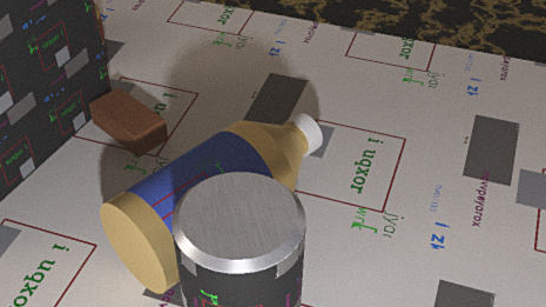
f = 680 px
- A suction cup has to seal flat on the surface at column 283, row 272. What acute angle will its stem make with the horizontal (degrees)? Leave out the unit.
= 0
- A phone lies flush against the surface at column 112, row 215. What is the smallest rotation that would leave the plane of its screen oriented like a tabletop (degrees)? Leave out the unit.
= 90
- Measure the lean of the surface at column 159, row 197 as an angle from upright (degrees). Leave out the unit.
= 84
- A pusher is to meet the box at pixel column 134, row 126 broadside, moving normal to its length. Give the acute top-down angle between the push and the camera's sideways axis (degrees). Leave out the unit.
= 46
